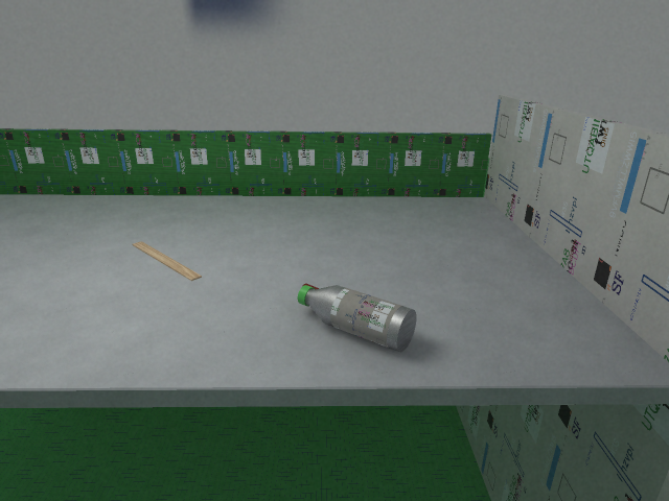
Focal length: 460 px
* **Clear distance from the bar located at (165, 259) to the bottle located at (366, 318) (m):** 0.221
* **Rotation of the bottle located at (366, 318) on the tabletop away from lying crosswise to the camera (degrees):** 34
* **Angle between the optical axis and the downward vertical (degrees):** 67
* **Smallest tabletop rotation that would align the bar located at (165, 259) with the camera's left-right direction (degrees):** 43
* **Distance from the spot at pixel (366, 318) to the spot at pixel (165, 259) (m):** 0.461
